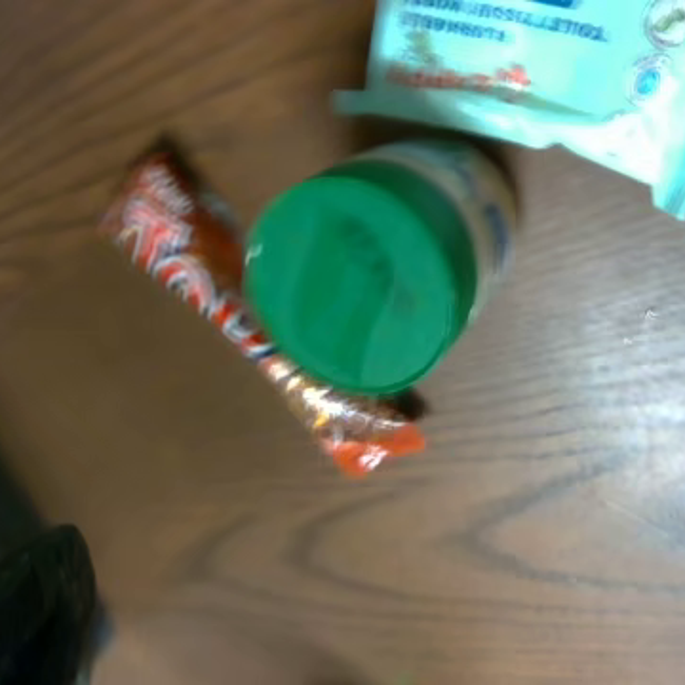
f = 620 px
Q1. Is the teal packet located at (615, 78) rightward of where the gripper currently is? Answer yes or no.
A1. yes

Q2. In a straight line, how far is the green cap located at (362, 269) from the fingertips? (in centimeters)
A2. Estimated at 9.2 cm.

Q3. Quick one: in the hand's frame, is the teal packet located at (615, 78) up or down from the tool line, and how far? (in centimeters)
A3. For the arm to point straight at the teal packet located at (615, 78), its up/down shift in the end effector's frame is 6.6 cm up.

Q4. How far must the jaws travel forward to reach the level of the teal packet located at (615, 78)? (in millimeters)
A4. The teal packet located at (615, 78) is 116 mm ahead.

